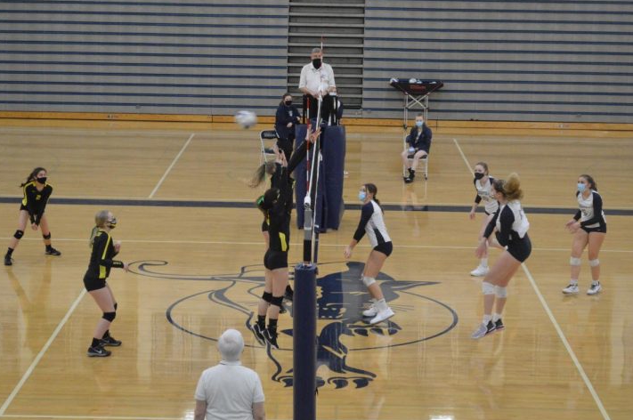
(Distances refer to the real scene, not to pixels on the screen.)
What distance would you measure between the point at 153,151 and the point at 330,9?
313 inches

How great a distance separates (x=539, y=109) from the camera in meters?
28.9

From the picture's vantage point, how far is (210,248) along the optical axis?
15.2m

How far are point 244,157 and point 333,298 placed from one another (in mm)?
10558

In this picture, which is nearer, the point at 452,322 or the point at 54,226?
the point at 452,322

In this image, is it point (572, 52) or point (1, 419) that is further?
point (572, 52)

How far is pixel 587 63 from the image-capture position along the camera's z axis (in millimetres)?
28581

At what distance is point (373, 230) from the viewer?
1202 cm

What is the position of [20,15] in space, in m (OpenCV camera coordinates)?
(-8.50, -5.58, 28.36)

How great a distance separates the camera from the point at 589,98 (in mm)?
28743

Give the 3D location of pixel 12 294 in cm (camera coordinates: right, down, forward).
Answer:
(-395, 111, 1284)

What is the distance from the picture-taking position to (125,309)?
1237cm

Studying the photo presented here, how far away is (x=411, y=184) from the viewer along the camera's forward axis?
20.5 metres

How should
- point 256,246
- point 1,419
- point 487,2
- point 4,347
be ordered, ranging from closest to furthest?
point 1,419 < point 4,347 < point 256,246 < point 487,2

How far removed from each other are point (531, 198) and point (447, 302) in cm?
693

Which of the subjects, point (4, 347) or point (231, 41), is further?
point (231, 41)

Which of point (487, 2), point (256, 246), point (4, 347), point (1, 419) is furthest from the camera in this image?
point (487, 2)

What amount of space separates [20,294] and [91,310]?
1220 mm

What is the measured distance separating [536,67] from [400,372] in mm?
19820

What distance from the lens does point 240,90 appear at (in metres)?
28.8

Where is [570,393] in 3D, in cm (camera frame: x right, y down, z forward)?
(258, 187, 997)

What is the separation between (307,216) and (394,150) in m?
18.4

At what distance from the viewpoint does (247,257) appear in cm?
1481
